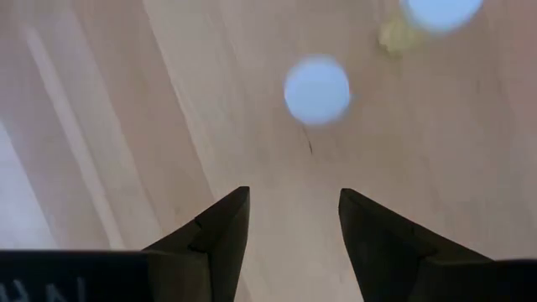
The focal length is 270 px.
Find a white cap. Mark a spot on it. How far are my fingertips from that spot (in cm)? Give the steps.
Where the fingertips would meet: at (296, 201), depth ≈ 11.0 cm
White cap: at (439, 16), depth ≈ 10.2 cm
Forward = object depth − fingertip depth = 10.2 − 11.0 = -0.8 cm
Right of the fingertips ≈ 5.4 cm
Down from the fingertips ≈ -7.1 cm
Straight-line distance = √(forward² + right² + down²) = √((-0.8)² + 5.4² + (-7.1)²) = 9.0 cm
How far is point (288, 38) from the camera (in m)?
0.168
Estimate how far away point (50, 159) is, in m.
0.206
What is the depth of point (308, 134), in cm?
17.5
